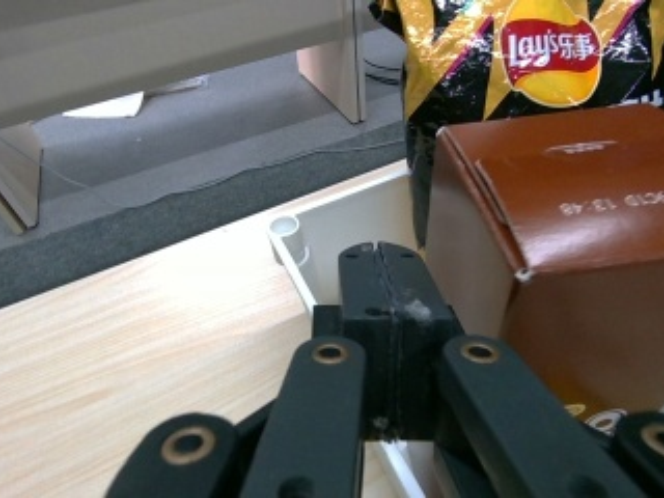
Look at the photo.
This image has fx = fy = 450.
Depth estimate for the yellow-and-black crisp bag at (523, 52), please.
The depth is 20.0 centimeters.
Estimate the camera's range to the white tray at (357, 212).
I'd estimate 27.3 centimeters.
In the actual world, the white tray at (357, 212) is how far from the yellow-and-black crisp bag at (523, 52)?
I'd say 12.1 centimeters.
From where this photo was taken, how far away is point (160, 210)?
Around 147.8 centimeters.
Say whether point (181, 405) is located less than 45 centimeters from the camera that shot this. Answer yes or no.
Yes.
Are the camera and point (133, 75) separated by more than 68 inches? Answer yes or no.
No.
